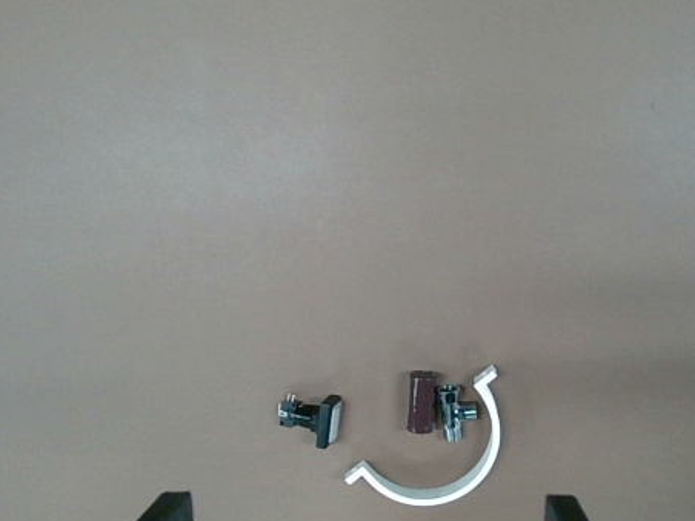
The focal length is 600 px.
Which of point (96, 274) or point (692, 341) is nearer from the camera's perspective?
point (692, 341)

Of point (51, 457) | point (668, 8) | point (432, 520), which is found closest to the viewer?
point (668, 8)

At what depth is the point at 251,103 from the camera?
0.620 metres

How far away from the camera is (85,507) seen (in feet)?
2.241

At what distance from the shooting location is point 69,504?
685 mm

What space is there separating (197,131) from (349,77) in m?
0.164

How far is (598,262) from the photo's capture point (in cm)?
58.6

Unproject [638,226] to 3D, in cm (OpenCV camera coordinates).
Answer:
(29.4, -3.5, 57.8)

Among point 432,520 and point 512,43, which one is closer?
point 512,43

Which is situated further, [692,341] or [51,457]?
[51,457]

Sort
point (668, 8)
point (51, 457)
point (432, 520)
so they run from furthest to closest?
1. point (51, 457)
2. point (432, 520)
3. point (668, 8)

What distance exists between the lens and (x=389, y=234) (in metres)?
0.613

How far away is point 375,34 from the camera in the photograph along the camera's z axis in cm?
59.8

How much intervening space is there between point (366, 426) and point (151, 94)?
16.04 inches

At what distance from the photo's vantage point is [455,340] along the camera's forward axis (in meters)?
0.612

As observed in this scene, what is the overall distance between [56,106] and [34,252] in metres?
0.153

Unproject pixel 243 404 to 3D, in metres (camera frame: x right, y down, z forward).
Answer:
(-0.111, 0.157, 0.649)

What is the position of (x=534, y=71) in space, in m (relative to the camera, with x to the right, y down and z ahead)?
(0.183, -0.185, 0.579)

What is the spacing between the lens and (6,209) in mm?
664

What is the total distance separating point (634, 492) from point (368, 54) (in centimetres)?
53.6

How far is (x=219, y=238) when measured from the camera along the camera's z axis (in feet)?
2.090

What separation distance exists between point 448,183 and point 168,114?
0.291 metres

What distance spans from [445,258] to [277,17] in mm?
289
